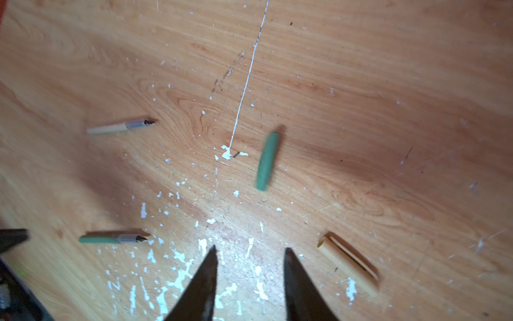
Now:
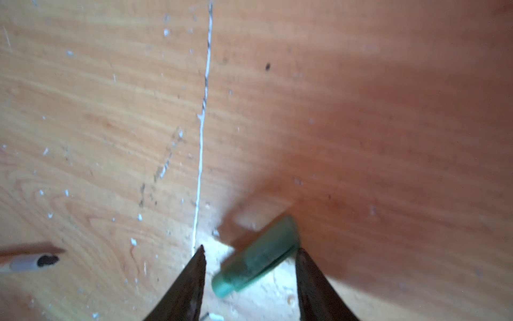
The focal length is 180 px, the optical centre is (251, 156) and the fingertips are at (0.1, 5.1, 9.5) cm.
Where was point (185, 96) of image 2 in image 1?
[248, 36]
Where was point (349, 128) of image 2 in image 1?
[324, 51]
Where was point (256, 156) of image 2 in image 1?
[279, 64]
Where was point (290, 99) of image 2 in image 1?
[299, 38]
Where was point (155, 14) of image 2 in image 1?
out of view
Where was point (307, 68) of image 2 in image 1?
[309, 25]
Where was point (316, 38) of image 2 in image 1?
[314, 12]
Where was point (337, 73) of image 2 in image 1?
[321, 27]
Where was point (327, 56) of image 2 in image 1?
[318, 20]
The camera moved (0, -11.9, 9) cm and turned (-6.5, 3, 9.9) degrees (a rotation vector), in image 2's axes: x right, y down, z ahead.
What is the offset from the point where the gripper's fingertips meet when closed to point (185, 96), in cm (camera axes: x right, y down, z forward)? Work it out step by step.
In image 1: (248, 36)
Lens distortion: small, but non-square pixels can throw off triangulation
Estimated depth ~ 10.3 cm
Right of the camera ~ -3.8 cm
Down from the camera ~ -3.2 cm
Offset = (right, down, depth) - fingertips = (-3.8, -3.2, 10.3) - (0.1, 5.1, 9.5) = (-3.9, -8.3, 0.8) cm
Between the fingers? no
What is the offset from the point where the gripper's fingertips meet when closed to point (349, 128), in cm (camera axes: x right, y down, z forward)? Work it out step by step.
In image 1: (324, 51)
Lens distortion: small, but non-square pixels can throw off triangulation
Estimated depth ~ 8.4 cm
Right of the camera = (x - centre x) * depth / focal length = (349 - 251) * 8.4 / 180 = 4.6 cm
Down from the camera = (y - centre y) * depth / focal length = (128 - 156) * 8.4 / 180 = -1.3 cm
Offset = (right, down, depth) - fingertips = (4.6, -1.3, 8.4) - (0.1, 5.1, 9.5) = (4.5, -6.4, -1.1) cm
Between the fingers? no
